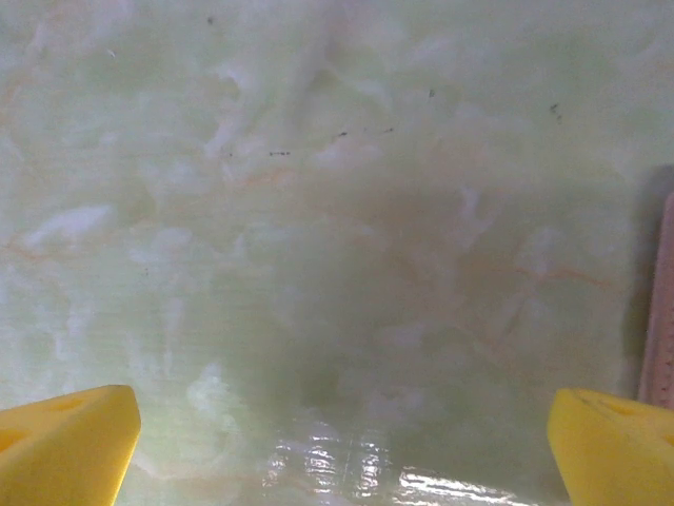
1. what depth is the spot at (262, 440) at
Around 11.1 centimeters.
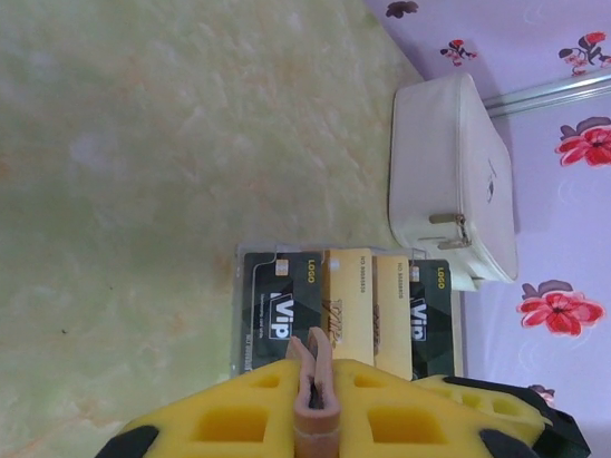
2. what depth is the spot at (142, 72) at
Around 25.6 centimeters.
